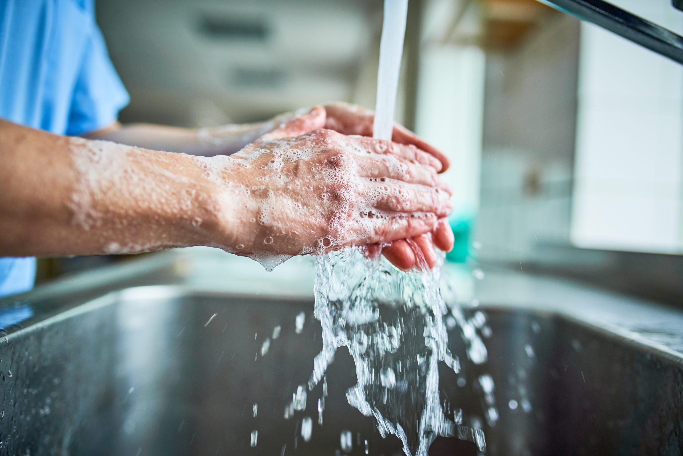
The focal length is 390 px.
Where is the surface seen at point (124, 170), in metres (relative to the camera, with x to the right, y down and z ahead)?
(-0.14, -0.04, 0.25)

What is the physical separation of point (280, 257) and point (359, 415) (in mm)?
308

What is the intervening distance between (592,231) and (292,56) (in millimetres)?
2868

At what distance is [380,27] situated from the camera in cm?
256

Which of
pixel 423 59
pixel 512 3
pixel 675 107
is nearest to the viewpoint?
pixel 675 107

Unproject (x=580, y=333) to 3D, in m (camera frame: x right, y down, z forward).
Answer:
(0.27, 0.12, 0.45)

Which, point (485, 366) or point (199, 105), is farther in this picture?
point (199, 105)

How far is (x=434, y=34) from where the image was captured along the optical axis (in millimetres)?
1801

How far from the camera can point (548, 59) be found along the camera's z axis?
3.24ft

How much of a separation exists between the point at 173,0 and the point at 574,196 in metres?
2.42

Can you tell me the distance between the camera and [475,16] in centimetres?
132

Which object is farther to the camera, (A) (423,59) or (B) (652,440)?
(A) (423,59)

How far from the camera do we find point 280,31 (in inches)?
105

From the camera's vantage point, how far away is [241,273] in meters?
0.76

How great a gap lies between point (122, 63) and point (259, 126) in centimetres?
366

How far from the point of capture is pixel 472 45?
4.91 ft

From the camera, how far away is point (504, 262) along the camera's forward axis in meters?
1.10

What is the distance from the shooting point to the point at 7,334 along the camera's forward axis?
0.34 metres

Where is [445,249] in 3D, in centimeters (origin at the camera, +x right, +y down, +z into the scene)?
(12, 2, 44)

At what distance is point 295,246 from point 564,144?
0.81m

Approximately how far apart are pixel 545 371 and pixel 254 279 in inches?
18.0

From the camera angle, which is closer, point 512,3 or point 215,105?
point 512,3

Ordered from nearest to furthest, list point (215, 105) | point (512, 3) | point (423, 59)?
point (512, 3), point (423, 59), point (215, 105)
